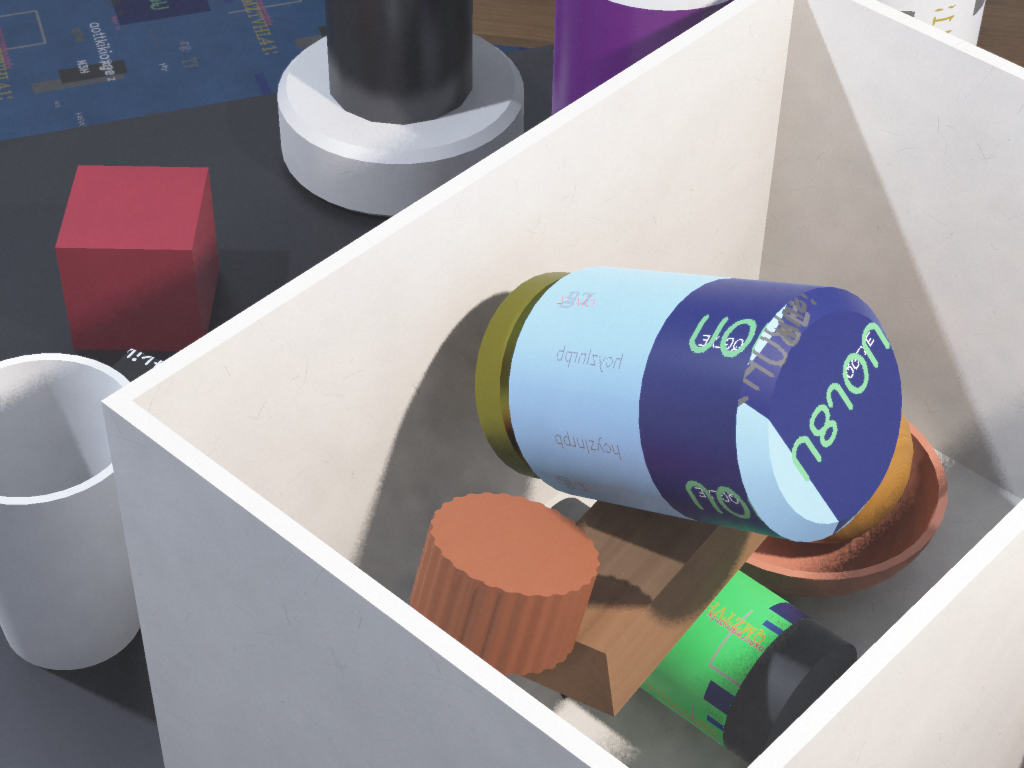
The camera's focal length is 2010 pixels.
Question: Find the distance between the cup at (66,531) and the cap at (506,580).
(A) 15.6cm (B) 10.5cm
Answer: (A)

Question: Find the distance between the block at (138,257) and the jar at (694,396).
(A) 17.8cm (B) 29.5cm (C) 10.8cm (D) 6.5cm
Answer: (B)

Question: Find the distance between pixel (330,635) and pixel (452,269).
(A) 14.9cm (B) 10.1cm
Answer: (A)

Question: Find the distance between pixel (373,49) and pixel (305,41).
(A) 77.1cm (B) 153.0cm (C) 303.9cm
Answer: (B)

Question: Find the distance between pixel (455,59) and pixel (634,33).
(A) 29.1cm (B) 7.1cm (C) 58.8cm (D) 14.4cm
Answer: (D)

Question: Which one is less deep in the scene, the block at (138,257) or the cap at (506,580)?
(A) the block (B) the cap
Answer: (B)

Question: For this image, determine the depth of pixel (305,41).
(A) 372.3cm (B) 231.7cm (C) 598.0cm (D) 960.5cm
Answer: (B)

